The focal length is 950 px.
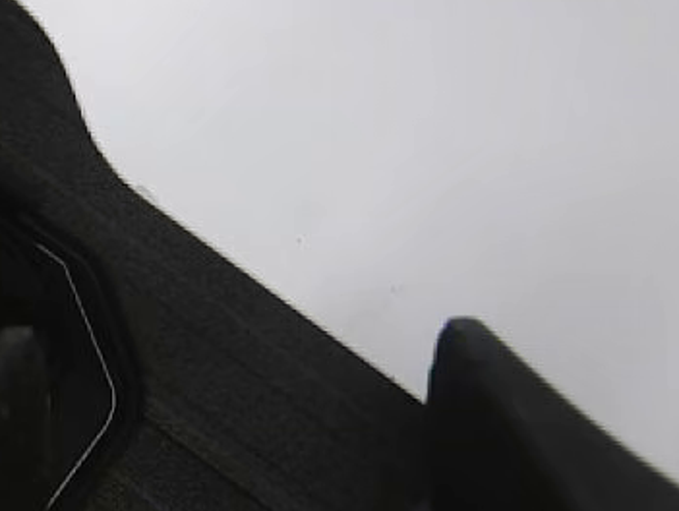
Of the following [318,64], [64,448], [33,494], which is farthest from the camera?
[64,448]

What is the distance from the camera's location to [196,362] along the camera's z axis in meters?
0.954

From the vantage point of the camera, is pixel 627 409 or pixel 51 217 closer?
pixel 627 409

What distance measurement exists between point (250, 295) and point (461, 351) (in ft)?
2.776

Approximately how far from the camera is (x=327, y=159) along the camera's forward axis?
276mm

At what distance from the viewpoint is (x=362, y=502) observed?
986mm

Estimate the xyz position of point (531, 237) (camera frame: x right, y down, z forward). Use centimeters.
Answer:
(5.6, -0.6, 28.4)

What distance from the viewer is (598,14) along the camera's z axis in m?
0.286

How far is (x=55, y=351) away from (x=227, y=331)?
0.602ft

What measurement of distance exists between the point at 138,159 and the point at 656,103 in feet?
0.502

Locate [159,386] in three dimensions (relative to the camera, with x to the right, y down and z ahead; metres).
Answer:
(-0.181, 0.131, 0.952)

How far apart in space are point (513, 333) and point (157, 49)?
0.132m

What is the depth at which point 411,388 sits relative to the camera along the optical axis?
280mm

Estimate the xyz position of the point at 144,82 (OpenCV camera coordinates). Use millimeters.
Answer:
(-56, -50, 268)

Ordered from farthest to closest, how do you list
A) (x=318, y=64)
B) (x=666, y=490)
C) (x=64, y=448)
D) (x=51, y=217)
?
(x=51, y=217)
(x=64, y=448)
(x=318, y=64)
(x=666, y=490)

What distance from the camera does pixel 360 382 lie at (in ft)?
3.195

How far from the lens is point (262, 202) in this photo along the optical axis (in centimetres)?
27.3

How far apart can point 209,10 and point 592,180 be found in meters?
0.123

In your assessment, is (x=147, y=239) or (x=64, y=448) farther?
(x=147, y=239)

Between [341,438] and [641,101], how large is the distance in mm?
732

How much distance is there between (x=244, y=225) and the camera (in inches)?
10.74

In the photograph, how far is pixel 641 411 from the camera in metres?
0.288
